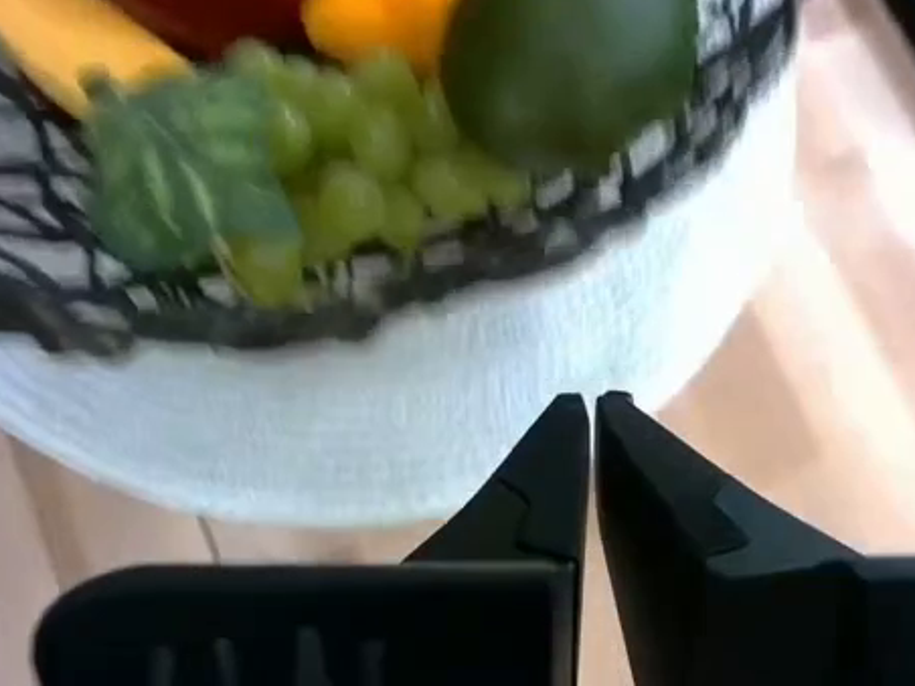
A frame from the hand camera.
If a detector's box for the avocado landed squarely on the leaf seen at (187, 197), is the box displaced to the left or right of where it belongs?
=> Left
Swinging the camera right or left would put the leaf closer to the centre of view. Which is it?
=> Left
